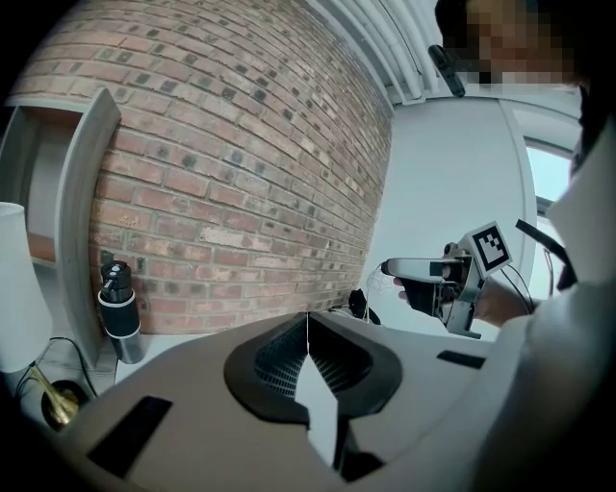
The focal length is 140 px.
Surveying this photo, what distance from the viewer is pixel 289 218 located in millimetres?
533

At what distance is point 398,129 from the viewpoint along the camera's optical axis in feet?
3.301

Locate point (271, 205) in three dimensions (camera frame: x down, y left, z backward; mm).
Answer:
(-130, 116, -474)

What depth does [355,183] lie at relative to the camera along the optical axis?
775mm

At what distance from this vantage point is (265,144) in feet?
1.321

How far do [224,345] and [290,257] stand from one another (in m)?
0.520

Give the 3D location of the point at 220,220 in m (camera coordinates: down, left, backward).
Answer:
(-0.066, 0.243, -0.378)

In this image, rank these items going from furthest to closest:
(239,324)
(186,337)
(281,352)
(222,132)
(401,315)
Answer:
(401,315), (239,324), (186,337), (222,132), (281,352)

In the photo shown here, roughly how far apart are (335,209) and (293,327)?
67.5 cm

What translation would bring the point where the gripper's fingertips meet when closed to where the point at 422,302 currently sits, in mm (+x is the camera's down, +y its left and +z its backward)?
(48, -191, -92)

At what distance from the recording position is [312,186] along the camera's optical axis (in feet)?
1.881

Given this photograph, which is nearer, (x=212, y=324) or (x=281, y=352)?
(x=281, y=352)

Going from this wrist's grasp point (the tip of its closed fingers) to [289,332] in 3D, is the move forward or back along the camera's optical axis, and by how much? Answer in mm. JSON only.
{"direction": "back", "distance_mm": 28}

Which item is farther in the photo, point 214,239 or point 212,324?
point 212,324

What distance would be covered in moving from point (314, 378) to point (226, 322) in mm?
353

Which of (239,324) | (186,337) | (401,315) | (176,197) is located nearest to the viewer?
(176,197)

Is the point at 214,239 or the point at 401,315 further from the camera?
the point at 401,315

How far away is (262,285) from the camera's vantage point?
0.521 meters

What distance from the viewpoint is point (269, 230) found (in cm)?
49.3

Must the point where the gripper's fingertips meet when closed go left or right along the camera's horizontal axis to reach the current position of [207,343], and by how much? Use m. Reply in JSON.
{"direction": "left", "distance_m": 0.060}

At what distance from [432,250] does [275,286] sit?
3.361ft

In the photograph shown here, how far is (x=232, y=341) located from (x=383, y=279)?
67.4 cm

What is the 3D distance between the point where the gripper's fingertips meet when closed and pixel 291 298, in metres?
0.570

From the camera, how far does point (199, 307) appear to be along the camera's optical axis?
14.86 inches

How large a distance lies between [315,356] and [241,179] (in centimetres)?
44.8

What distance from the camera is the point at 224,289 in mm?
426

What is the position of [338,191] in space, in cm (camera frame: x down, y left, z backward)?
(-25.7, -15.8, -68.7)
